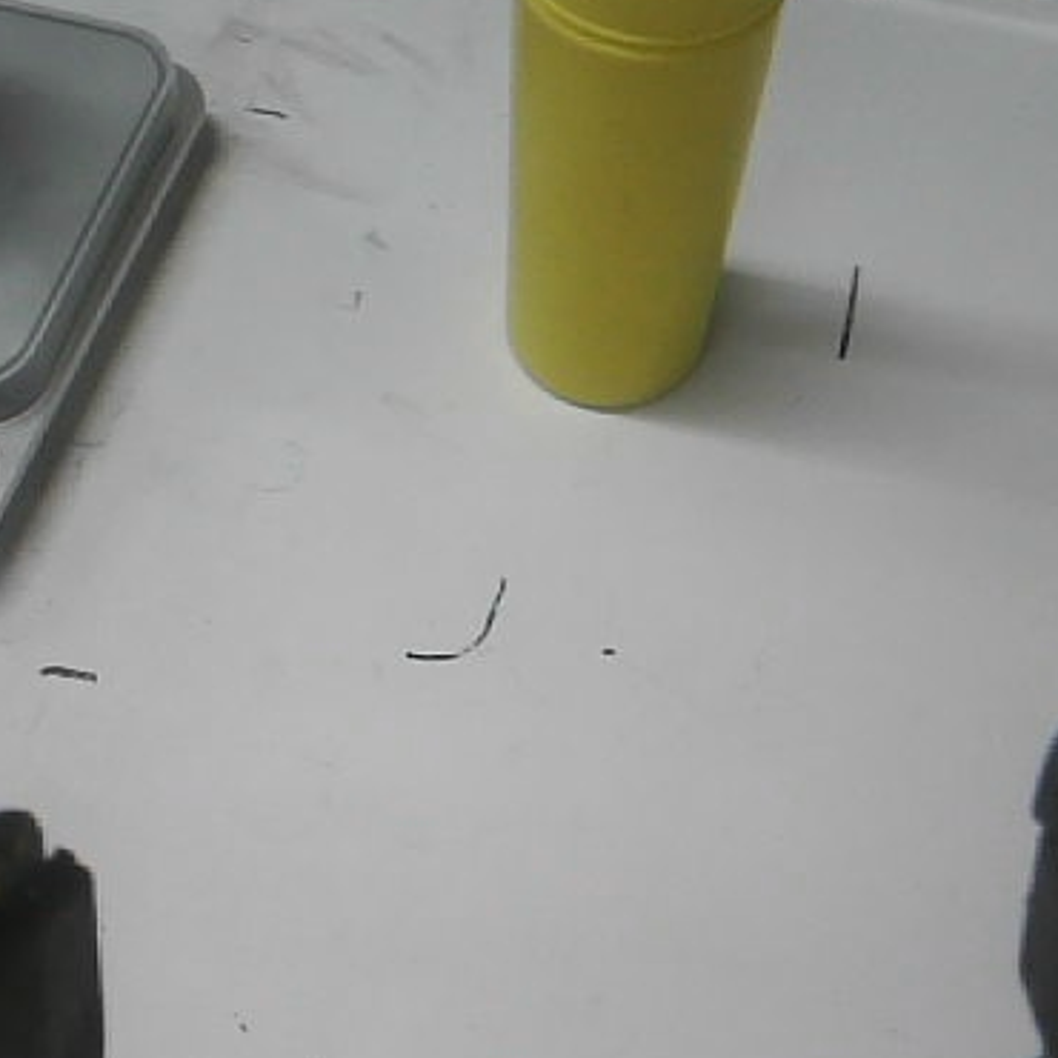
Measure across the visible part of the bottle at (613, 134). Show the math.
True size ≈ 5.8 cm
Opposite edges: (513, 132), (748, 138)
Apparent size = sqrt((748 - 513)^2 + (138 - 132)^2) = 235 px
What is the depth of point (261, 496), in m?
0.414
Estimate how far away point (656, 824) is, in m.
0.370
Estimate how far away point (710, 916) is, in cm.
35.8
